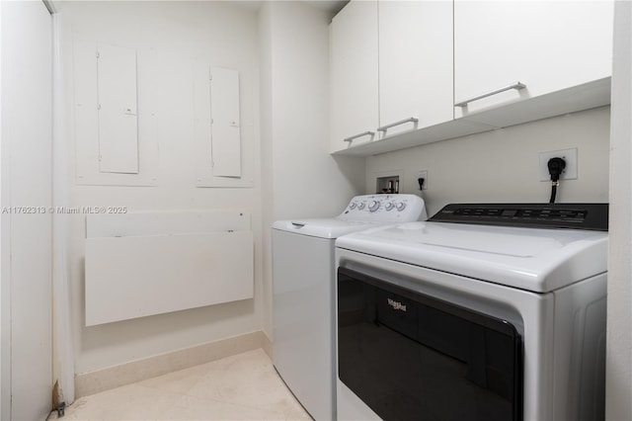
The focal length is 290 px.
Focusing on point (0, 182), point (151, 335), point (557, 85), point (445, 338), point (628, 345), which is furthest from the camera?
point (151, 335)

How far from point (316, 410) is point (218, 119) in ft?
5.76

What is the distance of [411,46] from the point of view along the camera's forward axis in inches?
50.2

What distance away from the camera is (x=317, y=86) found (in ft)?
6.22

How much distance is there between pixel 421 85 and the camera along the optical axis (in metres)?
1.24

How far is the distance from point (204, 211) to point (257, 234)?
0.38m

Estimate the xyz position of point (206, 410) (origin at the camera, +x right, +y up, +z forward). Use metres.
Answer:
(-0.56, -1.02, 1.47)

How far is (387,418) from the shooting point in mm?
914

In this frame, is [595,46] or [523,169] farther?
[523,169]

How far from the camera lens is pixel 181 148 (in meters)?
1.81

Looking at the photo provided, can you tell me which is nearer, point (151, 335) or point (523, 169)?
point (523, 169)

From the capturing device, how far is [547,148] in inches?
45.6

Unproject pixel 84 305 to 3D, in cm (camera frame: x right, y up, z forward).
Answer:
(-130, -54, 162)

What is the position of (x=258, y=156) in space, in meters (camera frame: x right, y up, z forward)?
(-0.41, 0.38, 2.02)

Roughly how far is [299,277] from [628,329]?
1113 mm

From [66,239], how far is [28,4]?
42.5 inches

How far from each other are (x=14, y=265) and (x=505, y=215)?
1.95 meters

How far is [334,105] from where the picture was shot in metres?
1.86

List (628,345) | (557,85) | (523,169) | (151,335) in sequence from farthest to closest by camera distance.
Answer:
(151,335)
(523,169)
(557,85)
(628,345)

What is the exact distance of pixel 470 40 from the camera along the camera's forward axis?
3.45ft

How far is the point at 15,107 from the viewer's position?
1134 mm

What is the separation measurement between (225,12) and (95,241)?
1.65 m

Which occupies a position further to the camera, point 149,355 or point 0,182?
point 149,355
